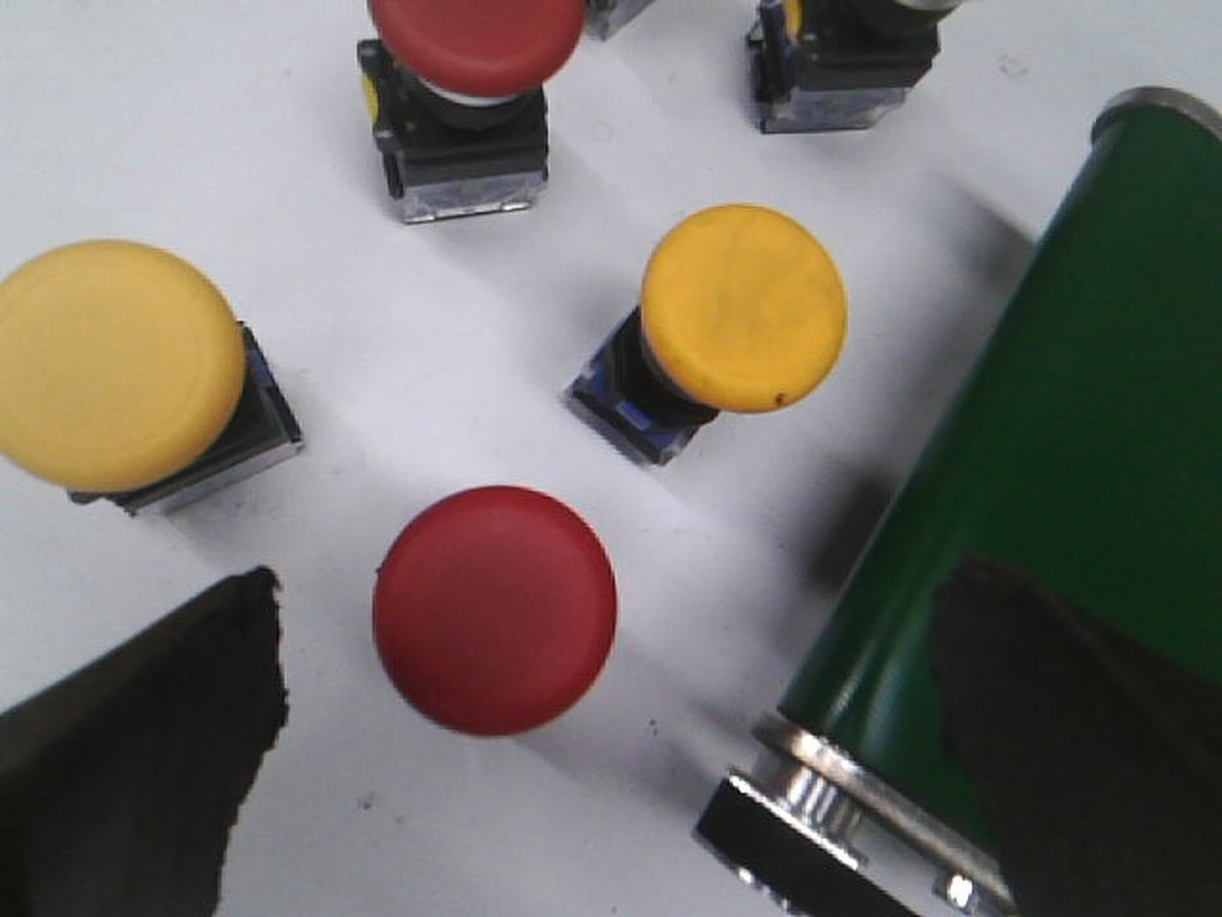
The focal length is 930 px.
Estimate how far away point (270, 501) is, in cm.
21.3
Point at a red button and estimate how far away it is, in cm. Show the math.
Location: (495, 608)
Edges: (495, 486), (495, 736)
Size in the image = 736 − 486 = 250 px
Actual size ≈ 3.9 cm
Depth = focal length × actual size / size in the image = 930 × 3.9 / 250 = 14.5 cm
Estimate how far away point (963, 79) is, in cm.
27.2
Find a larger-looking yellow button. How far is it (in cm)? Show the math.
Location: (121, 362)
Edges: (123, 241), (123, 491)
Size in the image = 491 − 241 = 250 px
Actual size ≈ 3.8 cm
Depth = focal length × actual size / size in the image = 930 × 3.8 / 250 = 14.1 cm
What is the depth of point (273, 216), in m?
0.224
